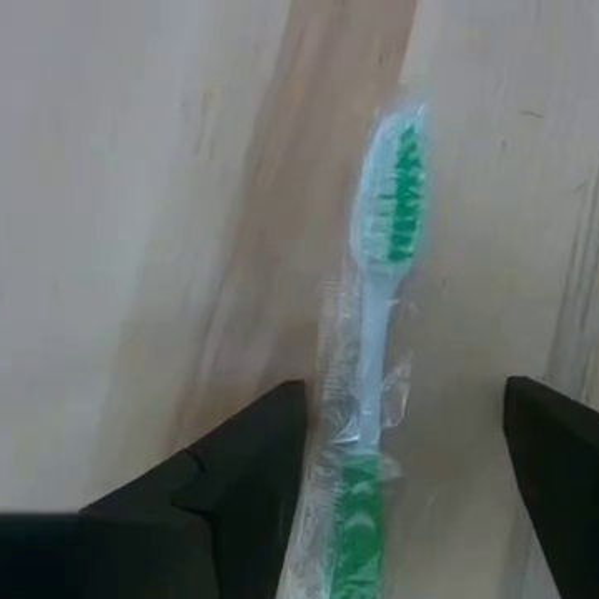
* **the toothbrush from gripper fingertips:** 4.2 cm.
